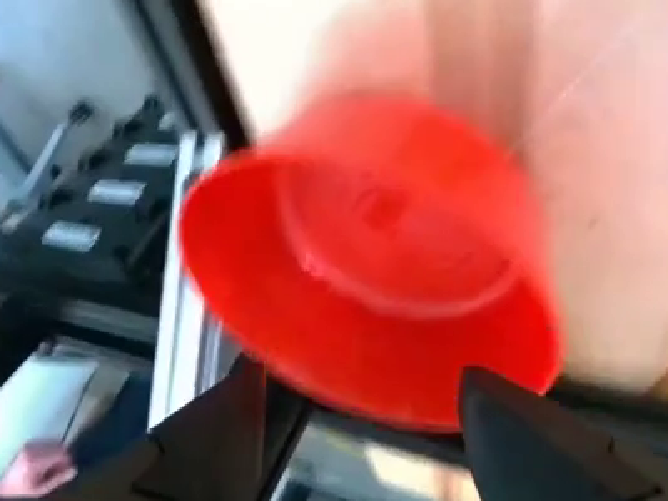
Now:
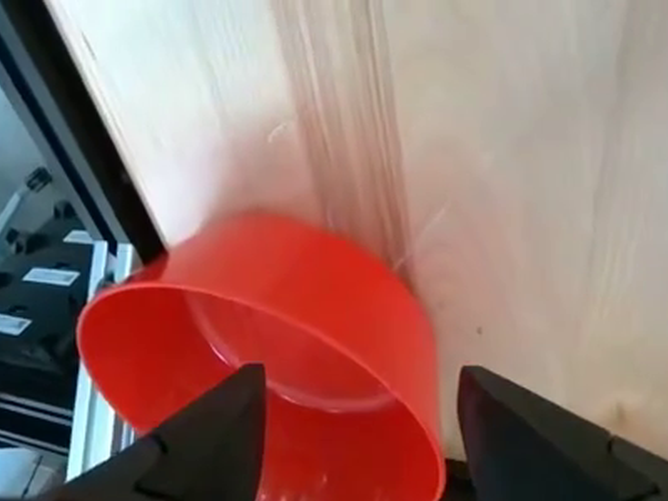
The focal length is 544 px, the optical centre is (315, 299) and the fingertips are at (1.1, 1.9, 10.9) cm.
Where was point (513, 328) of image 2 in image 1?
[632, 221]
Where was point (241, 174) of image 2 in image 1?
[347, 48]
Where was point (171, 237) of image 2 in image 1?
[262, 124]
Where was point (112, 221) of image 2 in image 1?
[202, 109]
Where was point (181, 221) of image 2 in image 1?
[275, 106]
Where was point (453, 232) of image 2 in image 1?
[584, 108]
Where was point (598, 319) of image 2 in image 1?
out of view
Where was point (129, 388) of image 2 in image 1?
[223, 284]
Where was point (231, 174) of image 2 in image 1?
[335, 49]
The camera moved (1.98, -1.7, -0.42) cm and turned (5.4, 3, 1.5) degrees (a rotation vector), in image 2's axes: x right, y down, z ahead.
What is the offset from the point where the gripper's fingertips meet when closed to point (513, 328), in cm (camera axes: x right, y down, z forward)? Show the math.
Same point in image 1: (632, 221)
Lens distortion: small
Corrected for the turn = (632, 221) rotated by (-5.4, -3, -1.5) degrees = (591, 267)
Shift in x = 591 - 513 = 78 px
Pixels from centre = 591 - 315 = 276 px
Depth = (focal length * move right - pixels from centre * move ahead) / shift = (544 * 1.98 - 276 * (-0.42)) / 78 = (1077.12 - (-115.92)) / 78 = 1193.04 / 78 = 15.3 cm
Right of the camera = (x - centre x) * depth / focal length = (513 - 315) * 15.3 / 544 = 5.6 cm
Down from the camera = (y - centre y) * depth / focal length = (328 - 299) * 15.3 / 544 = 0.8 cm
From the fingertips = (right, down, depth) - fingertips = (5.6, 0.8, 15.3) - (1.1, 1.9, 10.9) = (4.5, -1.1, 4.4) cm
Between the fingers? no
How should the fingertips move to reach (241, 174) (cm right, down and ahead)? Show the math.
Same point in image 1: (347, 48)
Lens distortion: small
Corrected for the turn = (347, 48) rotated by (-5.4, -3, -1.5) degrees = (312, 108)
Shift in x = 312 - 241 = 71 px
Pixels from centre = 312 - 315 = -3 px
Depth = (focal length * move right - pixels from centre * move ahead) / shift = (544 * 1.98 - (-3) * (-0.42)) / 71 = (1077.12 - 1.26) / 71 = 1075.86 / 71 = 15.2 cm
Right of the camera = (x - centre x) * depth / focal length = (241 - 315) * 15.2 / 544 = -2.1 cm
Down from the camera = (y - centre y) * depth / focal length = (174 - 299) * 15.2 / 544 = -3.5 cm
From the fingertips = (right, down, depth) - fingertips = (-2.1, -3.5, 15.2) - (1.1, 1.9, 10.9) = (-3.2, -5.4, 4.3) cm
Between the fingers? no
